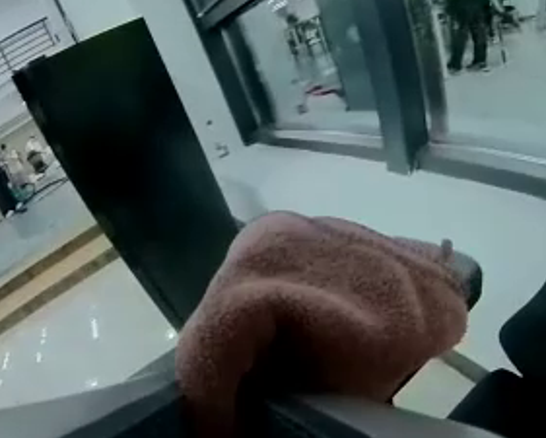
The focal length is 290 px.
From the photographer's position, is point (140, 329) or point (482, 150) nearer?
point (482, 150)

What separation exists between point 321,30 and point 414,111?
45.9cm

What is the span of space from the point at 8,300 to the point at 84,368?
47.75 inches

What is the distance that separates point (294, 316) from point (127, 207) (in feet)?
2.760

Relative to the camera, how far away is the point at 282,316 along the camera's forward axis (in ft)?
0.292

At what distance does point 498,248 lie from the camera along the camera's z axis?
0.527m

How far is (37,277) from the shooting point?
1.808 meters

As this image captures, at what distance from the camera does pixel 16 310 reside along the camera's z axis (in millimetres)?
1557

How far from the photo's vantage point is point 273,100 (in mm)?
1484

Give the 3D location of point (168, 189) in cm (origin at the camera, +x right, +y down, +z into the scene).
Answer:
(-32.3, -9.2, 86.5)

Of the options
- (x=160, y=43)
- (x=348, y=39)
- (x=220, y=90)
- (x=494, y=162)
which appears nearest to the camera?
(x=494, y=162)

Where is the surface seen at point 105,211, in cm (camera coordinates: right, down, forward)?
(-48.5, -2.4, 76.9)

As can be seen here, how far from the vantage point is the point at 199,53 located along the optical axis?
4.297 ft

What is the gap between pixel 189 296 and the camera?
102.9 centimetres

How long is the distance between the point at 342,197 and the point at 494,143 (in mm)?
442

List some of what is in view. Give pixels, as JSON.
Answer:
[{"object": "bunched cloth", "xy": [325, 300]}]

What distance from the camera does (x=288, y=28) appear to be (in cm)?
106.7

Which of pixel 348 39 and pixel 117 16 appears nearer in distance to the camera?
pixel 348 39
